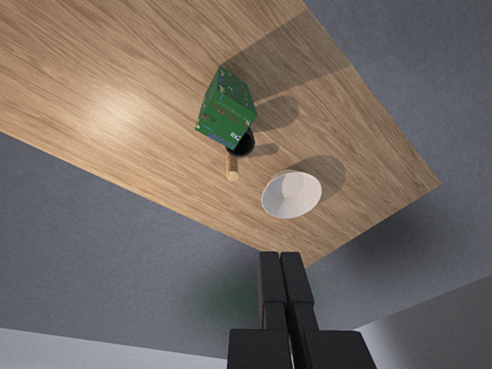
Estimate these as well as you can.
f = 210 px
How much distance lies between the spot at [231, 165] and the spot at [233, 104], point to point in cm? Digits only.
17.9
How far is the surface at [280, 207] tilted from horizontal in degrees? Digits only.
62
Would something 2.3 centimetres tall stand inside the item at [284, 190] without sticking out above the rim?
yes
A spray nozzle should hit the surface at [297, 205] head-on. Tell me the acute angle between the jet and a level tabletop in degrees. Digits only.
28
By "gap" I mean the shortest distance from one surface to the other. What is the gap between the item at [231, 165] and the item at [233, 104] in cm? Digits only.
8.7
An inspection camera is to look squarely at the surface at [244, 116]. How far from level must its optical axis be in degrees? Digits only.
90
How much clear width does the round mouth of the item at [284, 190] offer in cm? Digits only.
13.8
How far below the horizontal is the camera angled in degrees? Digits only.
52
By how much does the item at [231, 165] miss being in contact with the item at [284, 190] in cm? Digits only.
7.6
